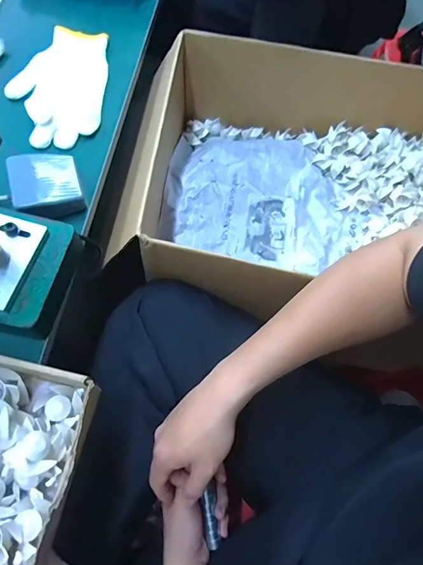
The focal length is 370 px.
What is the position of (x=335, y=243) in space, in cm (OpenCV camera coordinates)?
(22.0, -6.9, 66.3)

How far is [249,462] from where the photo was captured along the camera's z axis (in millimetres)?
503

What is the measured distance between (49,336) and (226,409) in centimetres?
21.0

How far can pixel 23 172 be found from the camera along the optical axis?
0.461m

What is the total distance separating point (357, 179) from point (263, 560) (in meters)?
0.610

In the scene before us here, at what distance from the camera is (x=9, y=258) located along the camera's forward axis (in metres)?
0.386

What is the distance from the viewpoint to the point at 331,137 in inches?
28.41

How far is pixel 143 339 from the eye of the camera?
17.80 inches

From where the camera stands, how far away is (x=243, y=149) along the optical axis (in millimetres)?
713

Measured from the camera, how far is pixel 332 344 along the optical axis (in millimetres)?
375

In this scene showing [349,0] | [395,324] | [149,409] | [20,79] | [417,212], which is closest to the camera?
[395,324]

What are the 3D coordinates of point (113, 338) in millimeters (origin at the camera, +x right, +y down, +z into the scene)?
(-120, 69, 456)

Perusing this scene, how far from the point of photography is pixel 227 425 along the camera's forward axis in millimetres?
371

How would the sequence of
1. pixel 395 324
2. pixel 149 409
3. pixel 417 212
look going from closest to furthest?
pixel 395 324 < pixel 149 409 < pixel 417 212

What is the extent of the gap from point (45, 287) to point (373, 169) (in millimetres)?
607

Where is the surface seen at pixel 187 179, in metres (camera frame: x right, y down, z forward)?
(-0.043, -0.184, 0.667)

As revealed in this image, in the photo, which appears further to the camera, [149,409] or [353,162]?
[353,162]

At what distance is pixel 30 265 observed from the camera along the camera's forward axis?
1.301ft

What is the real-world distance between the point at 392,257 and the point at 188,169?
0.428m

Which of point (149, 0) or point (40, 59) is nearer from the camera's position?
point (40, 59)

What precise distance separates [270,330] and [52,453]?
0.767 ft

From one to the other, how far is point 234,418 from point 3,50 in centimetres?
64.6

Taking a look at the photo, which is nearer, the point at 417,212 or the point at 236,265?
the point at 236,265
